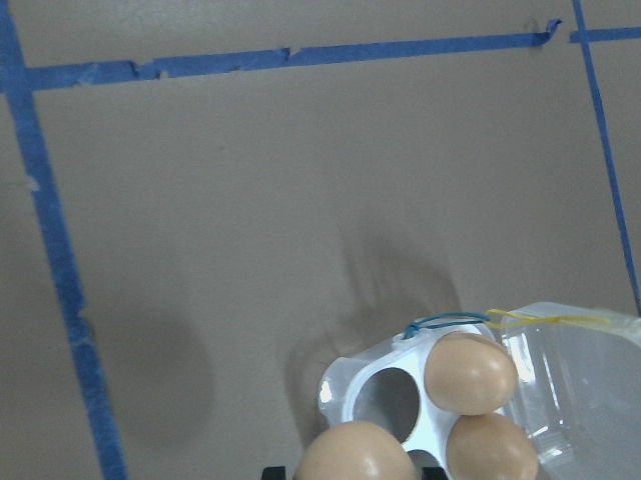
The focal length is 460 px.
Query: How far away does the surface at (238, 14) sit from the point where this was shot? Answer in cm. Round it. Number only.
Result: 24
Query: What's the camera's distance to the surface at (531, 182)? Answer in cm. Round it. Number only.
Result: 34
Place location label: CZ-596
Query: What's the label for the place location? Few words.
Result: CZ-596
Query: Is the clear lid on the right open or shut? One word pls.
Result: Open
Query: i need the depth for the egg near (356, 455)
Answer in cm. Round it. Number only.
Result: 16
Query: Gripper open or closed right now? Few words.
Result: Closed around an egg
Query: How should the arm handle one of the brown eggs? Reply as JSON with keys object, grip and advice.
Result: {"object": "brown egg", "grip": "light", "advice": "close slowly, avoid squeezing hard, and set it down gently"}
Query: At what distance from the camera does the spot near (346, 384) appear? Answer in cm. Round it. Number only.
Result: 23
